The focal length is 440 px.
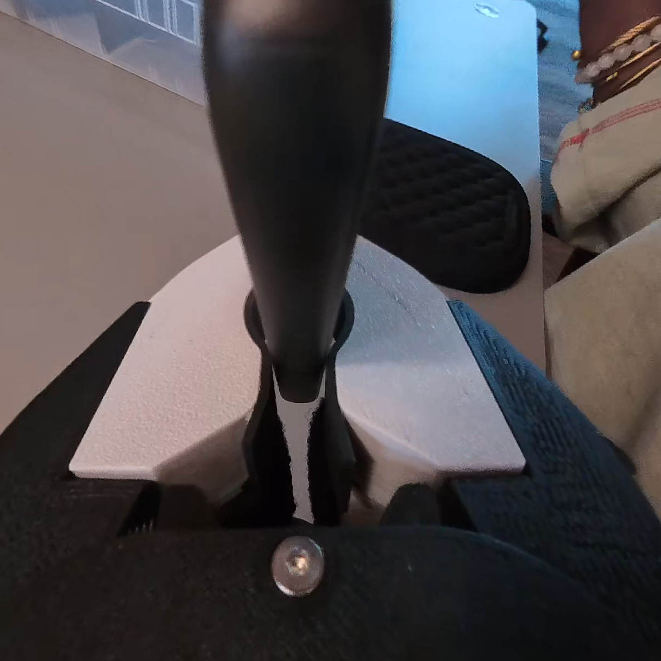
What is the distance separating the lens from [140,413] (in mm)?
72

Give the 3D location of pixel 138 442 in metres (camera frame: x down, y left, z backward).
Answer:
(0.016, 0.029, -0.068)

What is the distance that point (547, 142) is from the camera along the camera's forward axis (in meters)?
1.63

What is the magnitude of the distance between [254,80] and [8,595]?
0.06m

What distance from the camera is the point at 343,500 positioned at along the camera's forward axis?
203mm

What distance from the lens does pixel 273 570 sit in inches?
2.12

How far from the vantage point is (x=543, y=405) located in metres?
0.08

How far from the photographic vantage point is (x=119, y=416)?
72mm

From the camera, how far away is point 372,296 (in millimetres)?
96

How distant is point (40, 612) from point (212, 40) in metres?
0.06

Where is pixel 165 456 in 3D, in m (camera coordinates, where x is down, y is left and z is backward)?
(0.018, 0.025, -0.067)

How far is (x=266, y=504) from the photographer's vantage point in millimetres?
199

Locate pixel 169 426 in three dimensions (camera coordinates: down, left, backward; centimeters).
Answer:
(1.4, 2.5, -7.1)

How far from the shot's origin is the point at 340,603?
0.170ft

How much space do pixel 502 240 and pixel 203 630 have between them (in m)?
0.28
